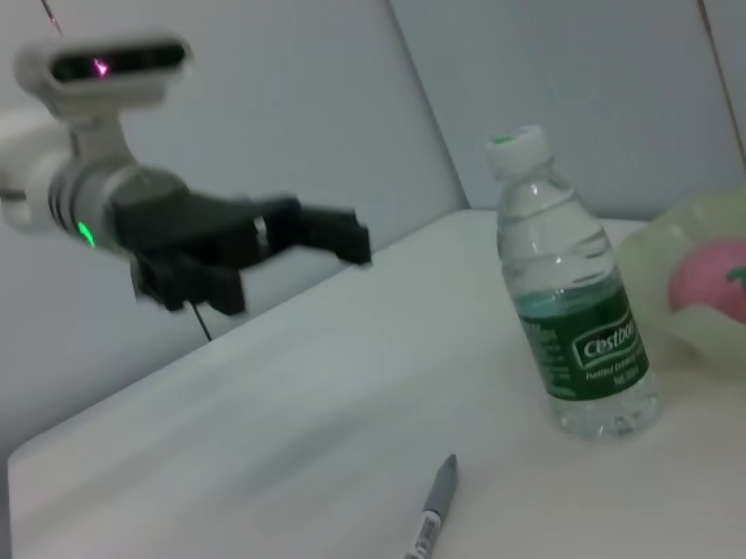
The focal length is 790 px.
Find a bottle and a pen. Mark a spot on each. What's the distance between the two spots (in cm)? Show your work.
Bottle: pixel (561, 274), depth ≈ 41.6 cm
Pen: pixel (439, 499), depth ≈ 43.8 cm
Difference across the image ≈ 13.9 cm
Depth difference = 43.8 - 41.6 = 2.2 cm
Straight-line distance = sqrt(difference across the image^2 + depth difference^2) = sqrt(13.9^2 + 2.2^2) = 14.1 cm
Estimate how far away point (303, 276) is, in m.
0.952
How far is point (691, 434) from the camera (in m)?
0.423
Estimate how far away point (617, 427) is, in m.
0.439
